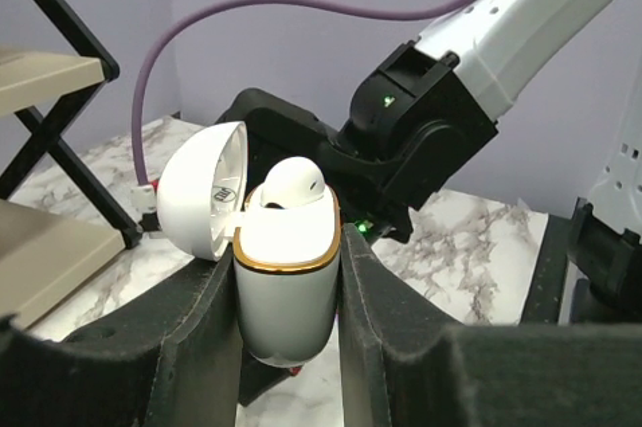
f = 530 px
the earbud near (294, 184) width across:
0.015 m
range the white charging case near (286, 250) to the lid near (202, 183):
0.021 m
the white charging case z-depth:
0.106 m
